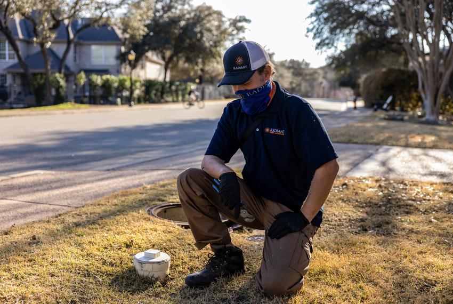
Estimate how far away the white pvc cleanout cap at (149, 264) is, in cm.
309.2
